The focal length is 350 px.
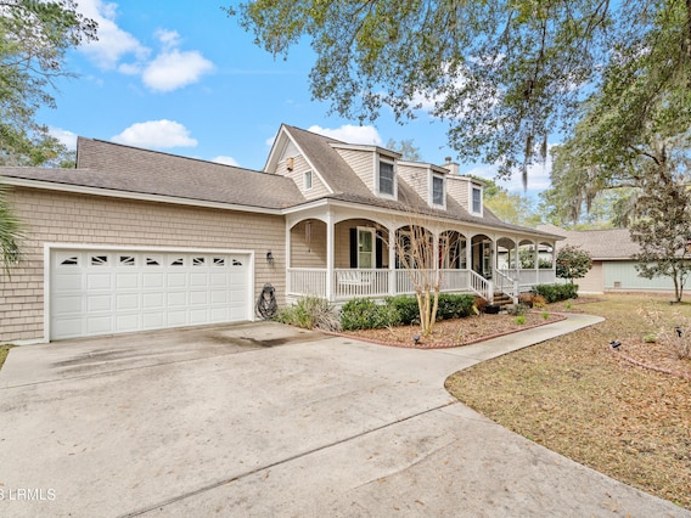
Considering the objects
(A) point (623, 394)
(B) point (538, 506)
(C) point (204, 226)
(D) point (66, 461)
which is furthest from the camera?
(C) point (204, 226)

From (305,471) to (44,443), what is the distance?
8.41 ft

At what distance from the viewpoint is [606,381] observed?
5317 millimetres

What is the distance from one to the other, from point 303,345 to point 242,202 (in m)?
5.05

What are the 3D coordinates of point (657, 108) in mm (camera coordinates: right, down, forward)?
(9170, -4414, 10292)

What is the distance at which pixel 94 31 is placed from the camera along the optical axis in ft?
37.8

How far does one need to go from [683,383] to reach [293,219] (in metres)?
9.63

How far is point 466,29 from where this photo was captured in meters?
7.57

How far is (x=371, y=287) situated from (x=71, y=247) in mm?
7547

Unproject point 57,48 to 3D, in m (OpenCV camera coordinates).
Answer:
(-11.28, -8.28, 14.00)

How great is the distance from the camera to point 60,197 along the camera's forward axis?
26.3 ft

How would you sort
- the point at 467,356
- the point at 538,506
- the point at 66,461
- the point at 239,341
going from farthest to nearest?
the point at 239,341, the point at 467,356, the point at 66,461, the point at 538,506

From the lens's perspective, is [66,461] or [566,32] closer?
[66,461]

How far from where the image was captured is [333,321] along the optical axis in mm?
9457

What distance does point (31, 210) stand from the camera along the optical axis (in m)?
7.67

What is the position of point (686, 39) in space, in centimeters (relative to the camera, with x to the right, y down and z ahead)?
(783, -504, 803)

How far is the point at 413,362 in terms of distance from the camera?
6304 millimetres

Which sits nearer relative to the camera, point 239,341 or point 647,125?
point 239,341

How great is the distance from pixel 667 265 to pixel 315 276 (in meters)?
15.8

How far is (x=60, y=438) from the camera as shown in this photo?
347cm

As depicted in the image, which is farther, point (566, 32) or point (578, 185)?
point (578, 185)

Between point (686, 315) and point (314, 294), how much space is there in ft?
44.9

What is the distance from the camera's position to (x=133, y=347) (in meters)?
7.39
